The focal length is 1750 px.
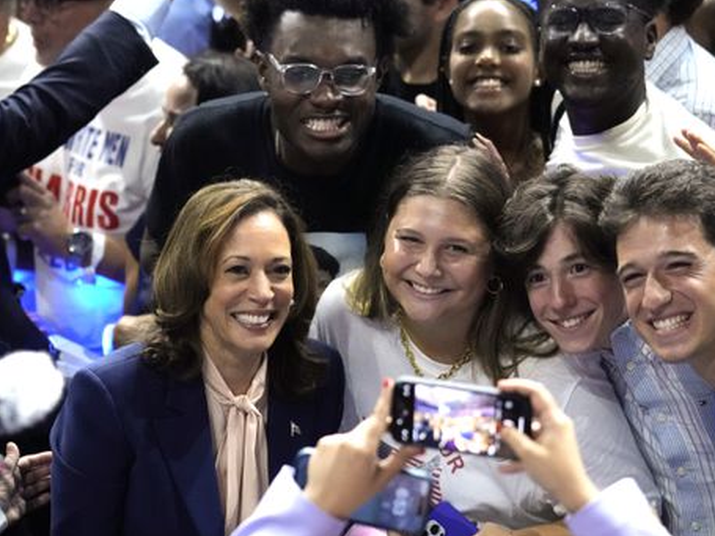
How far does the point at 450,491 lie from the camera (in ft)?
12.2

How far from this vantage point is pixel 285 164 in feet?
14.4

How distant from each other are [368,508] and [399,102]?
1905 mm

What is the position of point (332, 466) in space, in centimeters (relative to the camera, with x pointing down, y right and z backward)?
(30, -4, -265)

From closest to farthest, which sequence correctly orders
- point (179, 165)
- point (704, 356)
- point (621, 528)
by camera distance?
1. point (621, 528)
2. point (704, 356)
3. point (179, 165)

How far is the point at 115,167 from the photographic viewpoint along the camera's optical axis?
5.23 metres

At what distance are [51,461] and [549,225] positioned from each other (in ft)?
4.13

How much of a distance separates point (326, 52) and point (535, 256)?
0.89 m

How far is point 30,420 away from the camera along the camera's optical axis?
8.08 ft

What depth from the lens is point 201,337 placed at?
365 centimetres

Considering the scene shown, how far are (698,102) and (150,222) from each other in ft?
4.93

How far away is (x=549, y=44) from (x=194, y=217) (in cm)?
128

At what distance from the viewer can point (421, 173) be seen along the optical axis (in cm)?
387

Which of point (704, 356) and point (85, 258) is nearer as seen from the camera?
point (704, 356)

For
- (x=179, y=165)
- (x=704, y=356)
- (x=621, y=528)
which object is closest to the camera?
(x=621, y=528)

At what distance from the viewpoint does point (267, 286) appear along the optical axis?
11.8 feet

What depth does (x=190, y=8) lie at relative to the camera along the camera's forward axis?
246 inches

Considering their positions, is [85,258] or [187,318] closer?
[187,318]

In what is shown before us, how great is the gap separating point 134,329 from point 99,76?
0.68m

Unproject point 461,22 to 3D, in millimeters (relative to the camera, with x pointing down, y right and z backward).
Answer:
(-666, 281, -4769)

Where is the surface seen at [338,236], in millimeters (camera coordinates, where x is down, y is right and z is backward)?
(-78, -47, -4329)

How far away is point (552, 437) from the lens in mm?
2625
